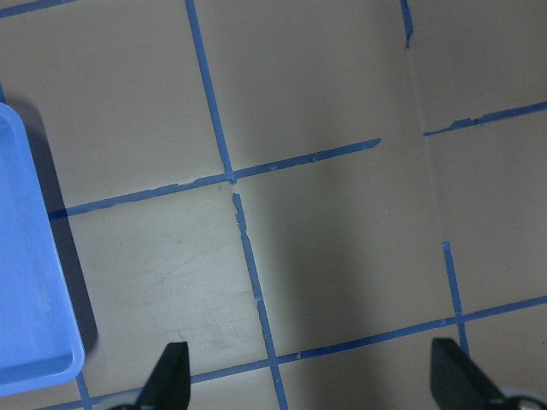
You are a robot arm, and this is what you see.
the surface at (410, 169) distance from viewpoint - 48 cm
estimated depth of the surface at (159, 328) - 49 cm
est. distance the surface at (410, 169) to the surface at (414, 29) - 16 cm
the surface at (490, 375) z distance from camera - 50 cm
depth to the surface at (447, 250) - 49 cm
